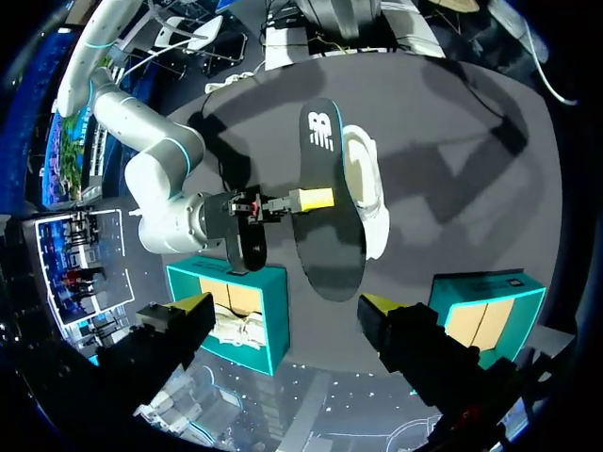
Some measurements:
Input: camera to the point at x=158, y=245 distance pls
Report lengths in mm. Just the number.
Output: 306
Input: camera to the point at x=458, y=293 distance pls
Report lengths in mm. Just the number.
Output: 306
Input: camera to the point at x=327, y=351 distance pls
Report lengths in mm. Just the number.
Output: 533
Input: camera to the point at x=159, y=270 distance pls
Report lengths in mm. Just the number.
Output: 2180
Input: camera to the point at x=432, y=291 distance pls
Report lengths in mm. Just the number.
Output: 404
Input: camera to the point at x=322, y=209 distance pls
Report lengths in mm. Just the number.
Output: 238
